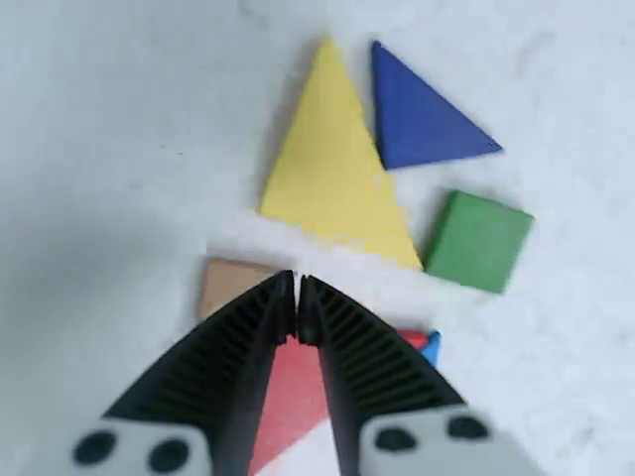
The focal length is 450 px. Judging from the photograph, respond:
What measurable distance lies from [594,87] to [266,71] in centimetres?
13.1

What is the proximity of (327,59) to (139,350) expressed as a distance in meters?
0.14

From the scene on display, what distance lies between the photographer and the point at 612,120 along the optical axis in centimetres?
18.3

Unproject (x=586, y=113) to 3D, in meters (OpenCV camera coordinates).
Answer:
(0.104, -0.050, 0.181)

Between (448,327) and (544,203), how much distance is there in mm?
66

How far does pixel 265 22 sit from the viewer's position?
168 millimetres

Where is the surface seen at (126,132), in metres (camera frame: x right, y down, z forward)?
(-0.078, -0.041, 0.174)

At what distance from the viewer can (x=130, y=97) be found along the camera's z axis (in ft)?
0.57

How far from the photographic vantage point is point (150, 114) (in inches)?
6.80

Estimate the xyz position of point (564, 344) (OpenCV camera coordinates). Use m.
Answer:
(0.105, 0.048, 0.201)

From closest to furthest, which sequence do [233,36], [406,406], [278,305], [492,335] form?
[406,406]
[278,305]
[233,36]
[492,335]

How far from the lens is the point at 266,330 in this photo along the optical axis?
11.4 cm

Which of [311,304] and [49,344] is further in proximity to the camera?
[49,344]

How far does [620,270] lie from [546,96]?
84 mm

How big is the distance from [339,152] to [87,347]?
0.13m

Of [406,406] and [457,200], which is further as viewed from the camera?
[457,200]

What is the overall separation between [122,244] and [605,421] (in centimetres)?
23.3

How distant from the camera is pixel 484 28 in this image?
17.2 centimetres

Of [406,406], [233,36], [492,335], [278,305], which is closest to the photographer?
[406,406]

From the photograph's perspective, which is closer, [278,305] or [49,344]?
[278,305]

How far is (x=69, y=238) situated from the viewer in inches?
7.01

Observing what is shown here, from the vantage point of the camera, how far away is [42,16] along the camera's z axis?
166mm

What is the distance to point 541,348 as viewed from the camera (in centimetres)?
20.0
